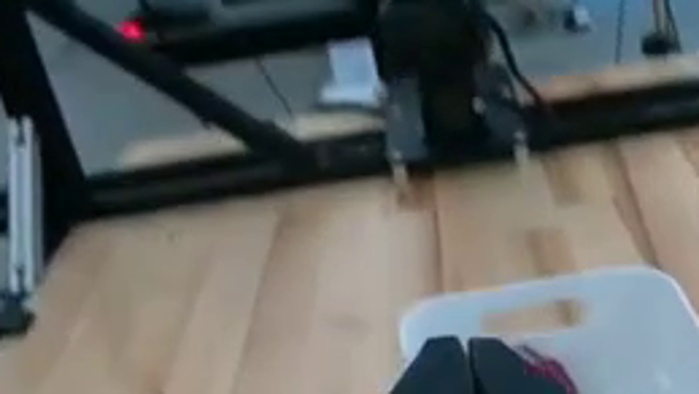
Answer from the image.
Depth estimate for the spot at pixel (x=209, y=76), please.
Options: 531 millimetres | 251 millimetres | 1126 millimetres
1126 millimetres
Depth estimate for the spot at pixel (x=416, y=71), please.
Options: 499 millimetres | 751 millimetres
751 millimetres
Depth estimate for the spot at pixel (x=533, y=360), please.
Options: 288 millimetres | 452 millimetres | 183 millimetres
452 millimetres
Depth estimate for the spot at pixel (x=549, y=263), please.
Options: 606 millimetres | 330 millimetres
606 millimetres
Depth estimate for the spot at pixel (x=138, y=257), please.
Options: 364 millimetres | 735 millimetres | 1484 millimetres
735 millimetres
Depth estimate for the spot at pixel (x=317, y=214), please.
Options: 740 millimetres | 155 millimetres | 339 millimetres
740 millimetres
